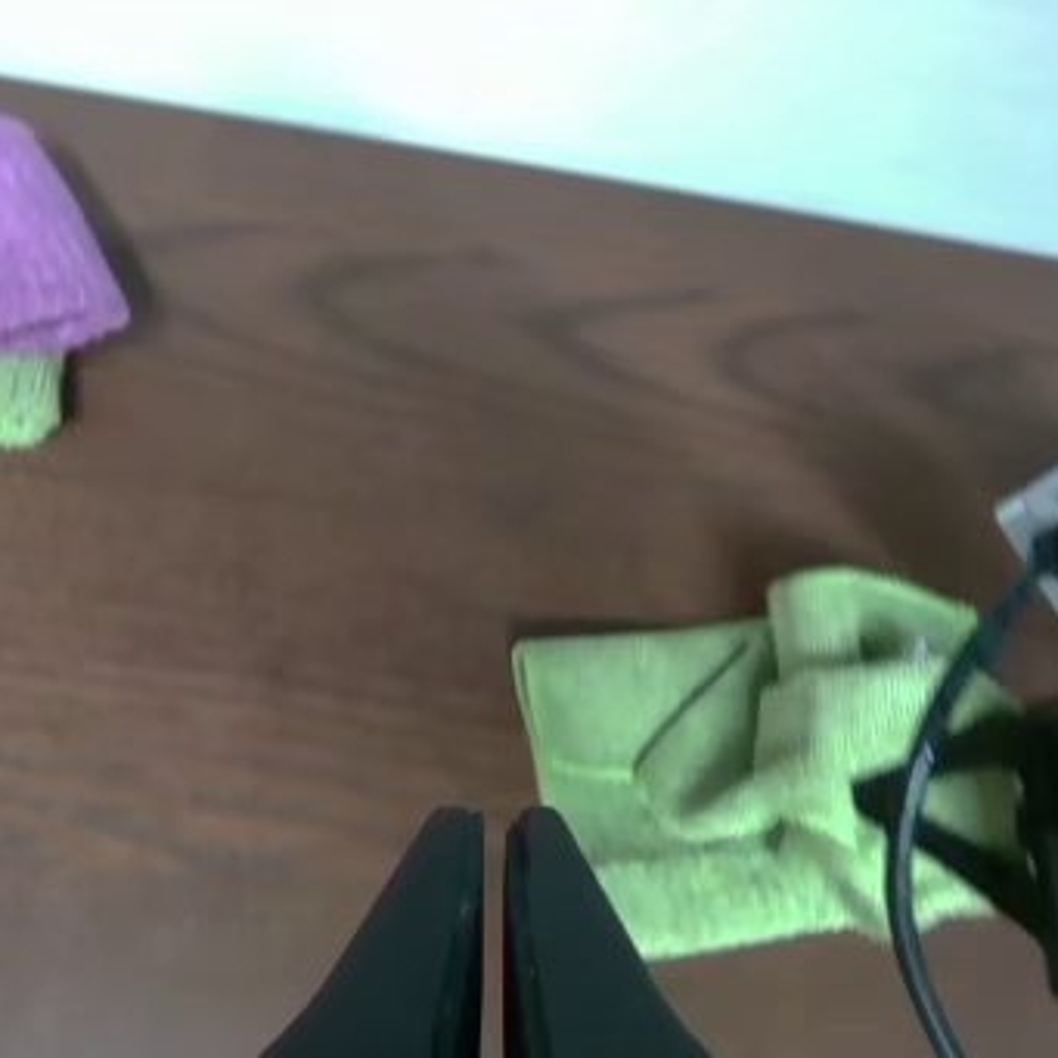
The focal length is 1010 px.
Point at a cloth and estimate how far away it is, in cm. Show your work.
Position in the image: (712, 730)
Edges: (743, 622), (774, 937)
Span in the image = √((774 − 743)² + (937 − 622)²) = 317 px
Physical span ≈ 11.9 cm
Depth = focal length × physical span / span in the image = 1010 × 11.9 / 317 = 37.9 cm
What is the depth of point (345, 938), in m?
0.342
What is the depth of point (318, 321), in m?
0.451
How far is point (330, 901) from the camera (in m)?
0.347
